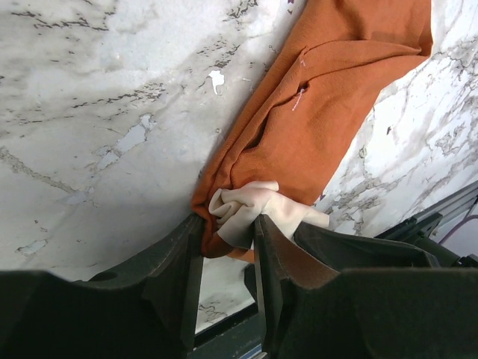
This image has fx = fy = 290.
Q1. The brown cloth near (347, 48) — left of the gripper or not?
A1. No.

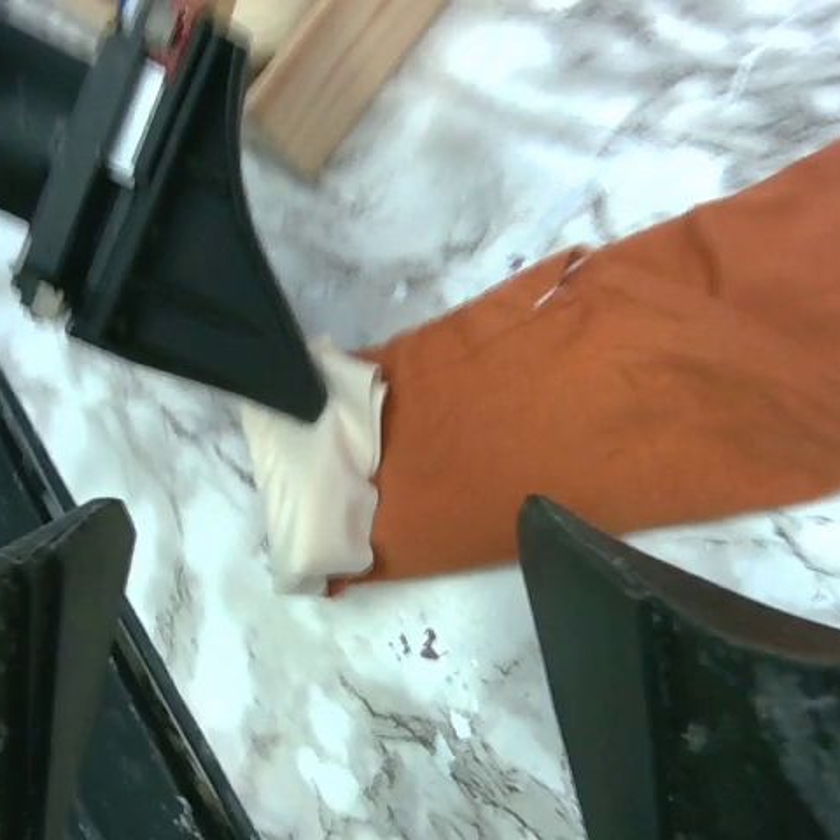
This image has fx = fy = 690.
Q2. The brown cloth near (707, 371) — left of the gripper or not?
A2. No.

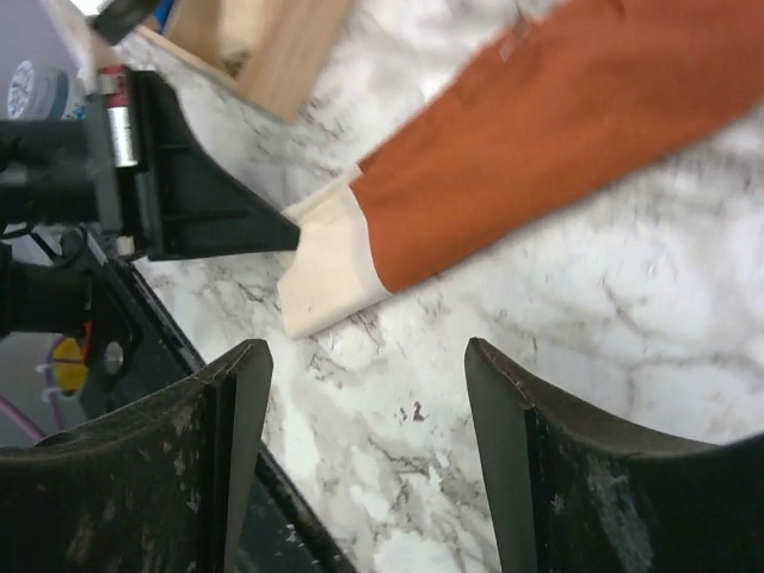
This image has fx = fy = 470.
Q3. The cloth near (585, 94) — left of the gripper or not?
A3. No.

